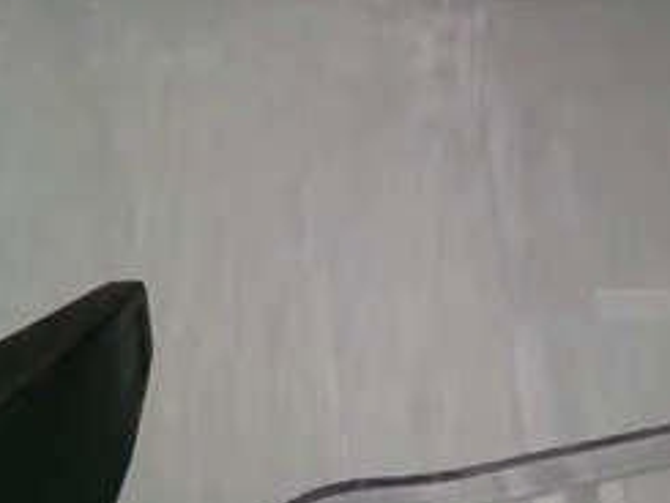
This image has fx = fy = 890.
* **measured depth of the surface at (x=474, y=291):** 13.1 inches.
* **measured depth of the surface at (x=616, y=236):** 13.6 inches.
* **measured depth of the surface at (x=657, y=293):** 13.4 inches.
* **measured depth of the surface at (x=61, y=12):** 14.1 inches.
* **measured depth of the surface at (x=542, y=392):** 12.7 inches.
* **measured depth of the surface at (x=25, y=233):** 12.9 inches.
